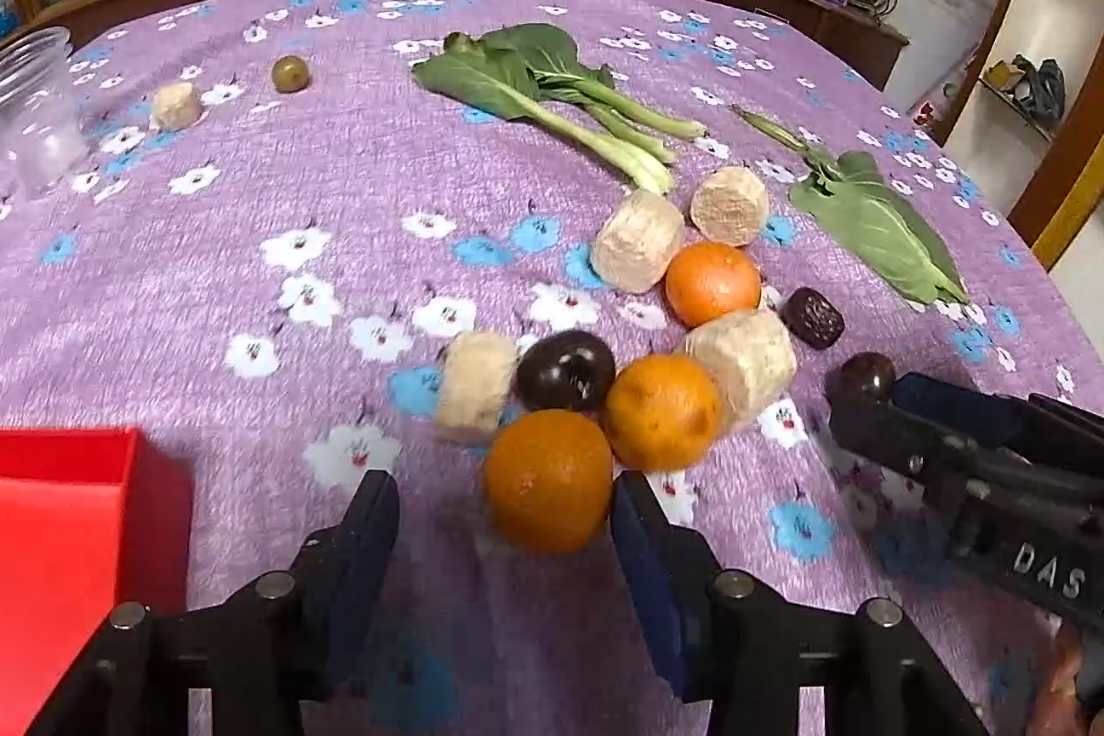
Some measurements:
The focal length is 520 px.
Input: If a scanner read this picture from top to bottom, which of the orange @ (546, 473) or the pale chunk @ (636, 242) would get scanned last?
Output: the orange
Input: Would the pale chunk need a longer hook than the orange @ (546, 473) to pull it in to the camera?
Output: yes
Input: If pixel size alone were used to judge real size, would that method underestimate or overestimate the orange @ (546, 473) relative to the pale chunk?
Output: overestimate
